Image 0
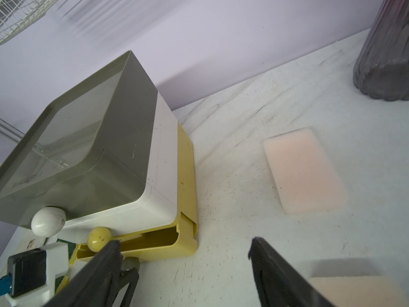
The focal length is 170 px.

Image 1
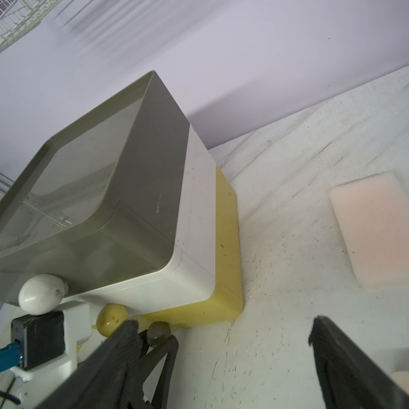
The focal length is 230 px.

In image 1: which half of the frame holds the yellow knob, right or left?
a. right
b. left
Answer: b
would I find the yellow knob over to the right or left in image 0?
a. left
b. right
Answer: a
